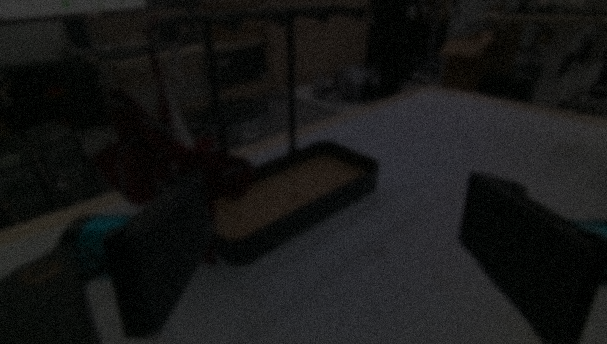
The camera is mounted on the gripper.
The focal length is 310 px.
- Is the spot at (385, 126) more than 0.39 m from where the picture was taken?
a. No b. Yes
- b.
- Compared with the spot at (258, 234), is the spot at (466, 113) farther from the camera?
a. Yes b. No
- a.
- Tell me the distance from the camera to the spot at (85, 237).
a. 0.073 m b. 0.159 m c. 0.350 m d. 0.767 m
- a.
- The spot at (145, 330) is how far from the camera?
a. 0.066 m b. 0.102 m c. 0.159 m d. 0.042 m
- a.
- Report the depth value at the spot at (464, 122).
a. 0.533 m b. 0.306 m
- a.
